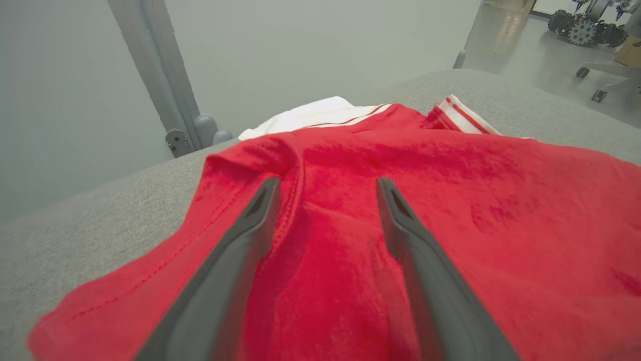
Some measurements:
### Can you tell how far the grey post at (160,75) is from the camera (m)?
0.402

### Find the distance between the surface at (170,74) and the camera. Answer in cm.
41.5

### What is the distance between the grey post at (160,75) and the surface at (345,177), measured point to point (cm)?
39.8

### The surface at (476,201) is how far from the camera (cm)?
15.9

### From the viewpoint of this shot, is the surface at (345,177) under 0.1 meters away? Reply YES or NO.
NO

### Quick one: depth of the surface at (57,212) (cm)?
16.3

